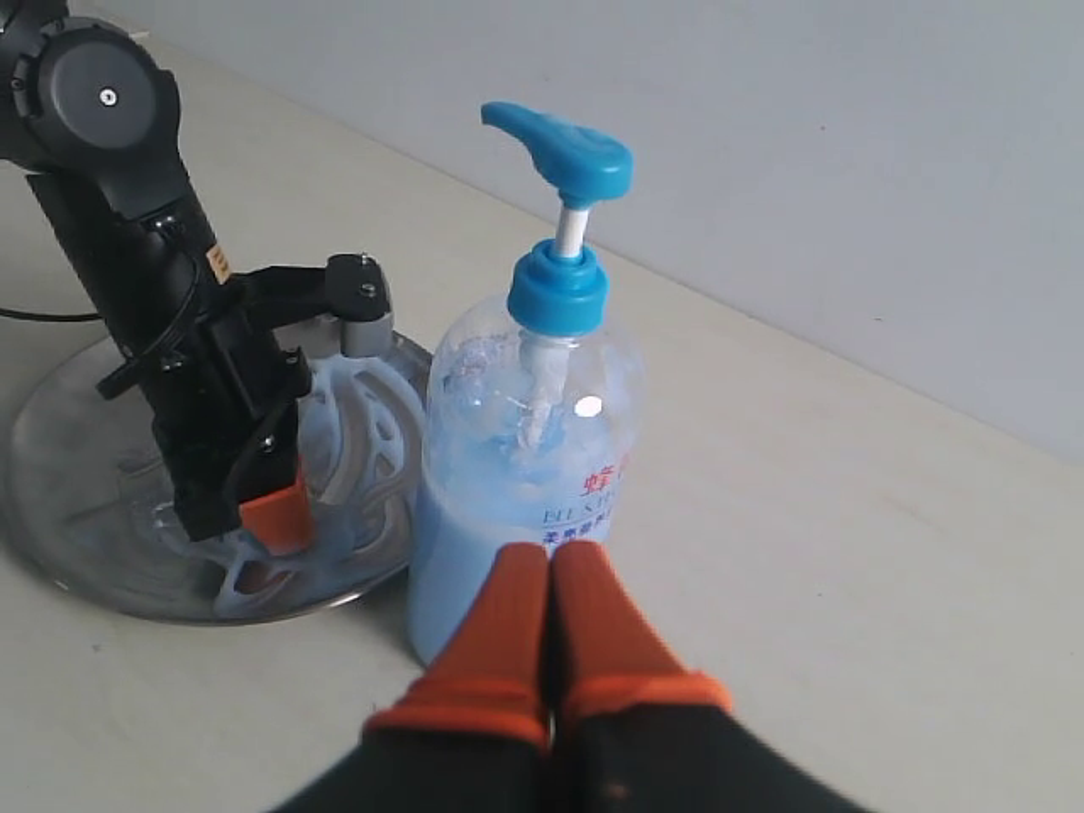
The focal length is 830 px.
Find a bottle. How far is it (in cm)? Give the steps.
Position in the image: (536, 381)
Opposite edges: (430, 378), (638, 406)
Size in pixels = sqrt((638 - 430)**2 + (406 - 378)**2) = 210 px
True size ~ 8.3 cm
Distance from the camera = focal length * true size / size in pixels = 830 * 8.3 / 210 = 32.8 cm
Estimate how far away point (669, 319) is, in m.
0.681
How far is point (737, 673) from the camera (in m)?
0.433
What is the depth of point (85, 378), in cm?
51.2
